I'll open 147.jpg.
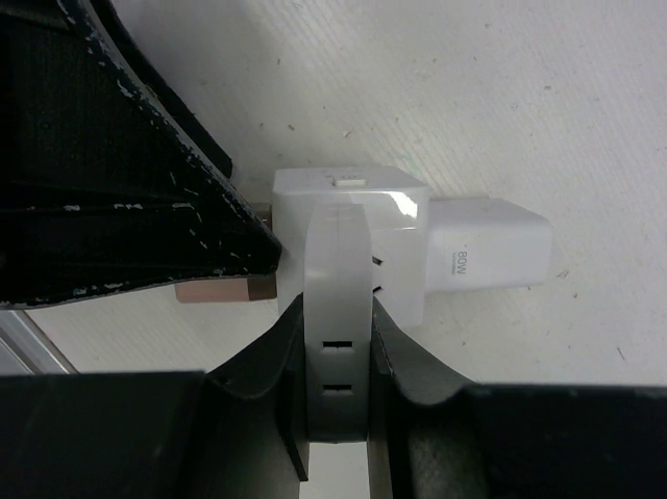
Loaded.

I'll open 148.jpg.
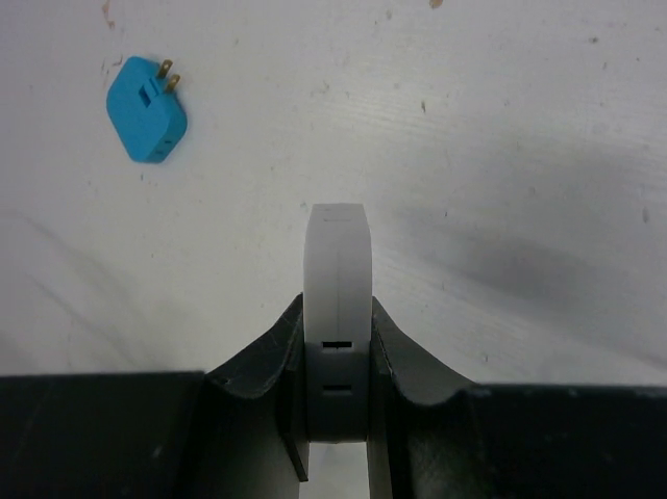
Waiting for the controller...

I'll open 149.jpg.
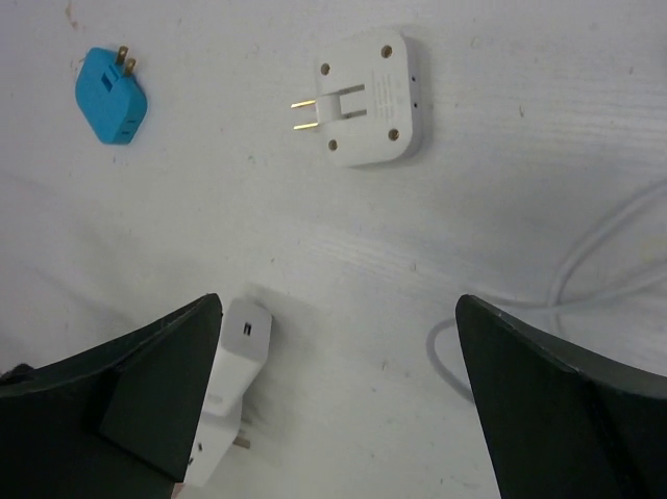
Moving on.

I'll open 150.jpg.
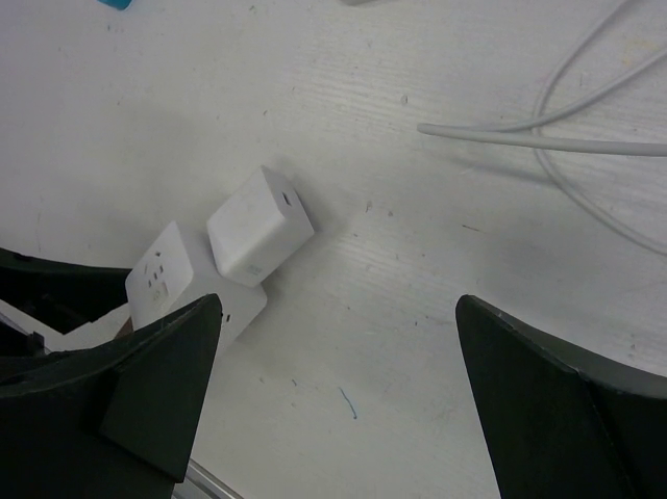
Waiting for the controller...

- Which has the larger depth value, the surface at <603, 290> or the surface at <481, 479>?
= surface at <481, 479>
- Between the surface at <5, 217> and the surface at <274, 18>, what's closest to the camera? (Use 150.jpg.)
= surface at <274, 18>
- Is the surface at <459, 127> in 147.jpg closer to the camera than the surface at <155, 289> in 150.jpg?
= Yes.
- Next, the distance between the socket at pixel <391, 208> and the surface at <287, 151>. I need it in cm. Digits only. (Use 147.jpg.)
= 9.1
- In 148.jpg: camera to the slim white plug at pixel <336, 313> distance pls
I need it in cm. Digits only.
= 10.2
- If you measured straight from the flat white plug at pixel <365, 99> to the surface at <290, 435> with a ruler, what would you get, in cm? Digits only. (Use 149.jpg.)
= 24.0
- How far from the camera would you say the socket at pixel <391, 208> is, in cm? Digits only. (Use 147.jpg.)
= 14.9
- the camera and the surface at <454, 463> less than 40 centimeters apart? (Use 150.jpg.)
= Yes.
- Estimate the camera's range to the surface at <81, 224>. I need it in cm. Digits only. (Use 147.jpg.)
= 10.2
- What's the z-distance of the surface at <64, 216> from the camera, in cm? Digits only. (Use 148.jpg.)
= 39.5
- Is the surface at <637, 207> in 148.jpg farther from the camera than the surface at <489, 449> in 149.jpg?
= Yes.
